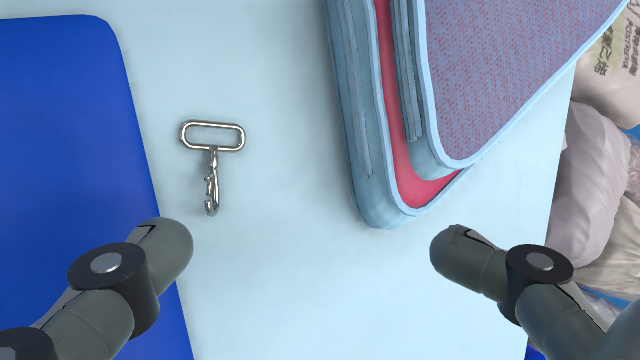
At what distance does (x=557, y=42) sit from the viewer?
0.24m

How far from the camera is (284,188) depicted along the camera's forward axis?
0.25 meters

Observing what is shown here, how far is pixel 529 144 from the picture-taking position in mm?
331

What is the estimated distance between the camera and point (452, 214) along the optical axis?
0.30m

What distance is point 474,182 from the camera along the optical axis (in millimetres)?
310

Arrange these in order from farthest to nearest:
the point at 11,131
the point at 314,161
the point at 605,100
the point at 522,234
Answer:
the point at 605,100 > the point at 522,234 > the point at 314,161 > the point at 11,131

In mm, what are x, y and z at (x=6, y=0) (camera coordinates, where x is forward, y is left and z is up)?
(192, 135, 77)

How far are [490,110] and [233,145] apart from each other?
0.14m

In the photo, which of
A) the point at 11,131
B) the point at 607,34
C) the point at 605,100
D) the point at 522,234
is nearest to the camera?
the point at 11,131

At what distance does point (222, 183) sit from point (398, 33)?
11.8cm

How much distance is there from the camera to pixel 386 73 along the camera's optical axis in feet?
0.74

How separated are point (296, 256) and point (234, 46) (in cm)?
12.1

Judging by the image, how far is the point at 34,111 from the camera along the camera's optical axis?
190 millimetres

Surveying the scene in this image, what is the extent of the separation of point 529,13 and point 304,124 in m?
0.13

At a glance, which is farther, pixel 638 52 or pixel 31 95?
pixel 638 52

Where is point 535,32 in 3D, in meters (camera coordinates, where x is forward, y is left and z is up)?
(0.232, -0.112, 0.077)

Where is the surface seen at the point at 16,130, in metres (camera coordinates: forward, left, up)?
(0.188, 0.128, 0.021)

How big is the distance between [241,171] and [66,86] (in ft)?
0.29

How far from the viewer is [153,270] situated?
0.340ft

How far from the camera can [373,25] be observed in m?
0.22

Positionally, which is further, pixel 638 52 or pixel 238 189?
pixel 638 52

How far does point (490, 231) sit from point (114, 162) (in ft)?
0.82

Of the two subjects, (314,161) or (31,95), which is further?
(314,161)
